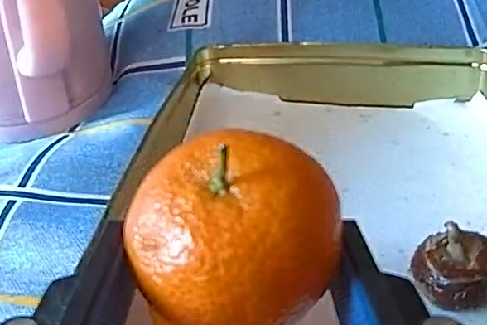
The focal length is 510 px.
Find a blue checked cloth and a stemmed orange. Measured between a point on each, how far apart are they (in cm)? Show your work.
Blue checked cloth: at (411, 1), depth ≈ 40.8 cm
Stemmed orange: at (233, 230), depth ≈ 9.1 cm
Gap across the image ≈ 19.0 cm
Depth gap = 40.8 − 9.1 = 31.7 cm
Distance = √(gap across the image² + depth gap²) = √(19.0² + 31.7²) = 37.0 cm
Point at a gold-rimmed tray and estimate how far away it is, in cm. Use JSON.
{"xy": [332, 60], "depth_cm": 32.5}
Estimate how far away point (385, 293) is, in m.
0.09
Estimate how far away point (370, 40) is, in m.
0.39
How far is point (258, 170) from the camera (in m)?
0.10
